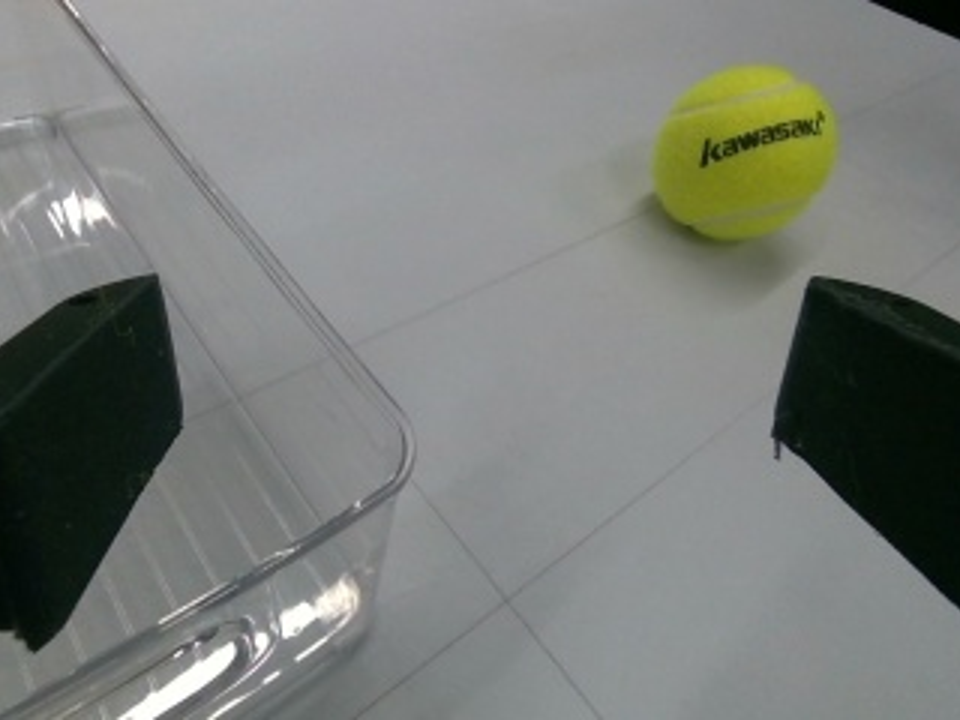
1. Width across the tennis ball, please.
around 6.1 cm
